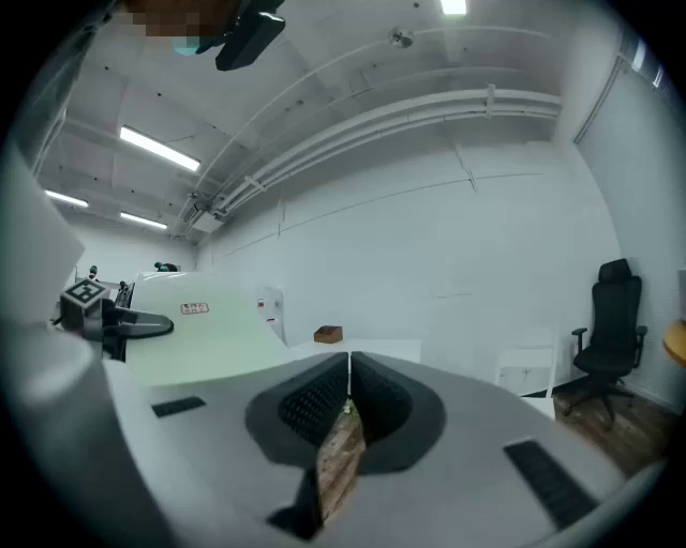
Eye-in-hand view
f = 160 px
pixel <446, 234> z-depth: 1.299m
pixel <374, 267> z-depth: 1.572m
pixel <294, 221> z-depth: 2.186m
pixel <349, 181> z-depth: 1.881m
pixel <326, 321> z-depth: 1.734m
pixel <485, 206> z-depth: 1.150m
